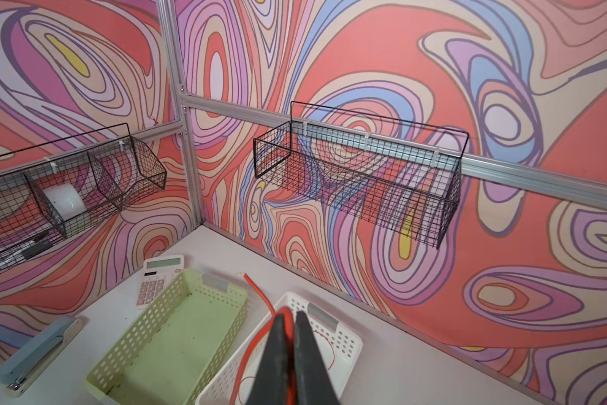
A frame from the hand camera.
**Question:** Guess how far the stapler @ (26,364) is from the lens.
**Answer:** Approximately 53.8 cm.

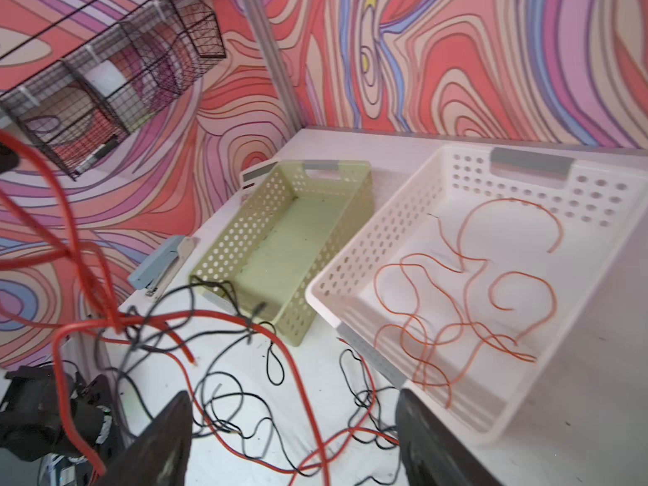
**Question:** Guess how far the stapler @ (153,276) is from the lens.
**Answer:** Approximately 59.0 cm.

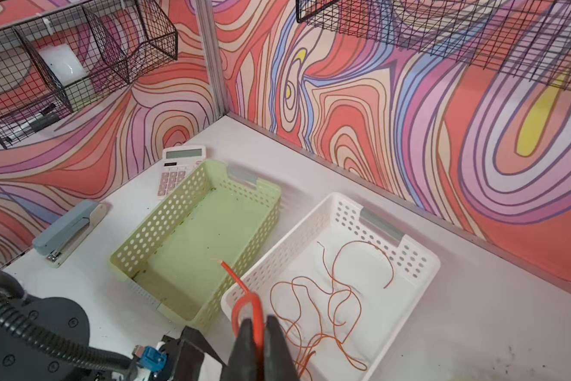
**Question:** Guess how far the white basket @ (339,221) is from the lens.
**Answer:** Approximately 59.0 cm.

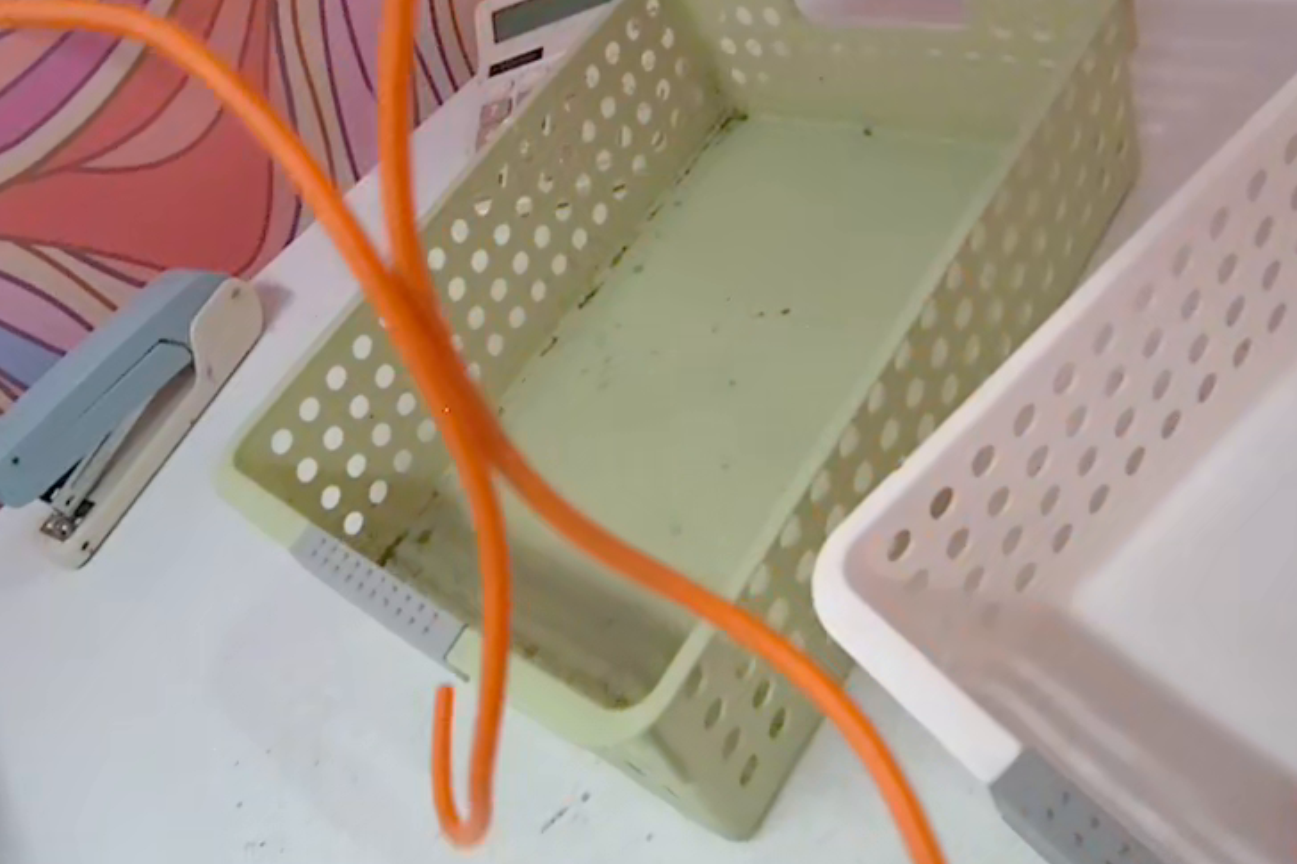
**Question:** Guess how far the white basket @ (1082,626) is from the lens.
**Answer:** Approximately 32.8 cm.

